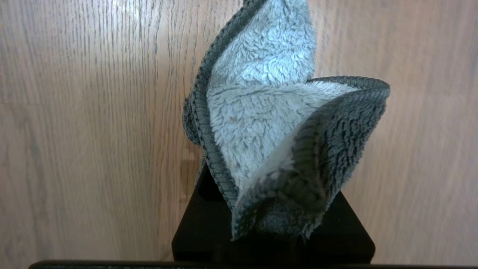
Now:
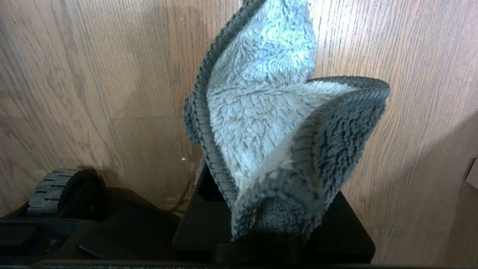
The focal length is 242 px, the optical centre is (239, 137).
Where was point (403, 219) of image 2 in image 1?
out of view
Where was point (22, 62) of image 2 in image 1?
out of view
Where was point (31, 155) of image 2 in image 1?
out of view
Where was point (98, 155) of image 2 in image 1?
out of view
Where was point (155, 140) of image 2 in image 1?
out of view
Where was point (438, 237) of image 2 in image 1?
out of view
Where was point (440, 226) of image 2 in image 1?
out of view
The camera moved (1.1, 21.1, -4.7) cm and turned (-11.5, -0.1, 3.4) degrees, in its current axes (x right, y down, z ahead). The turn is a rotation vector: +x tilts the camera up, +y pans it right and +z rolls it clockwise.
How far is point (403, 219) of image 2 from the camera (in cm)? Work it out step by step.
In image 1: out of view, so can't triangulate
Estimated depth ≈ 57.3 cm
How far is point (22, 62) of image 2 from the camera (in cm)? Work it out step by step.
In image 1: out of view, so can't triangulate
Estimated depth ≈ 44.6 cm
